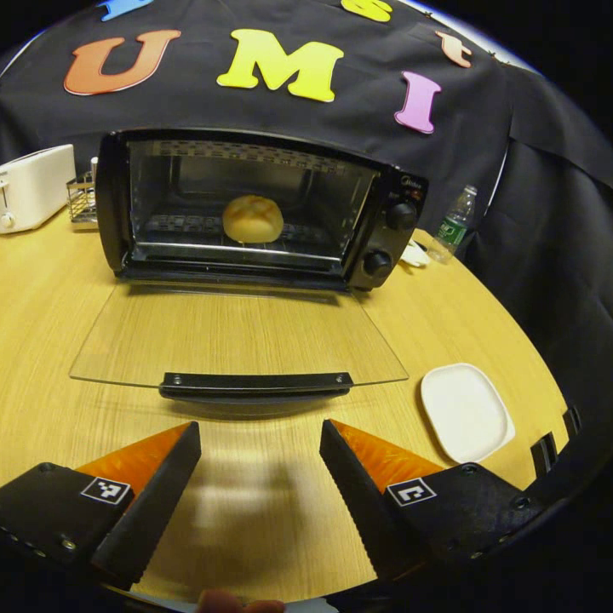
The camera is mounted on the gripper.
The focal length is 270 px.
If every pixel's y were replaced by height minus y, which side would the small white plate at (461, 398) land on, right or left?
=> Right
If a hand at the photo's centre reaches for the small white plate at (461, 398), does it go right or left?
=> Right
